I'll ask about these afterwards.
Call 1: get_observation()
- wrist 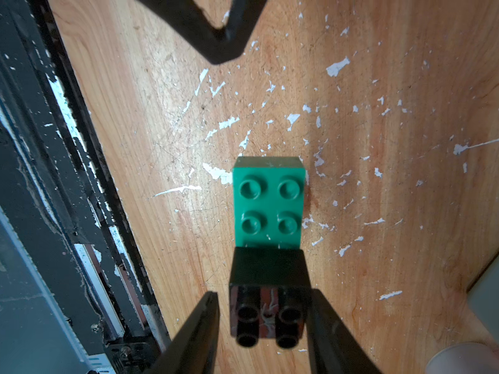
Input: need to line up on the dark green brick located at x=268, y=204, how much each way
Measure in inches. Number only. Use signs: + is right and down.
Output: (0.1, -1.4)
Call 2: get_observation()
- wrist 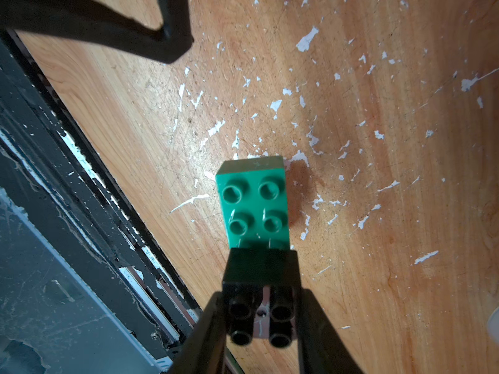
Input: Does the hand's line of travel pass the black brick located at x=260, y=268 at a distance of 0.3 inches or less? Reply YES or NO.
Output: NO
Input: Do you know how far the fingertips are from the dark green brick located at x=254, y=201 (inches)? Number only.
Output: 1.7
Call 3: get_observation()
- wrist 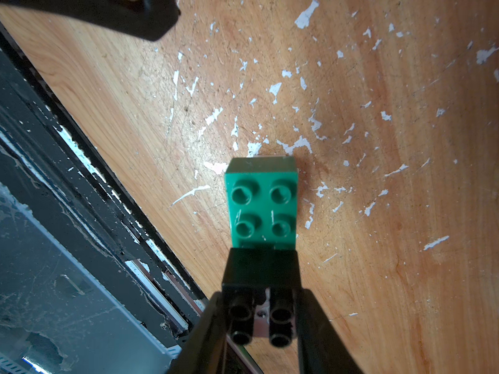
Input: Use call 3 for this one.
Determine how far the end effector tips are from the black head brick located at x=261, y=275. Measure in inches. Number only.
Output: 0.7
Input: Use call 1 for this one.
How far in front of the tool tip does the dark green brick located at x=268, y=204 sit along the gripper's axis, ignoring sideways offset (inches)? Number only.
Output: 0.8
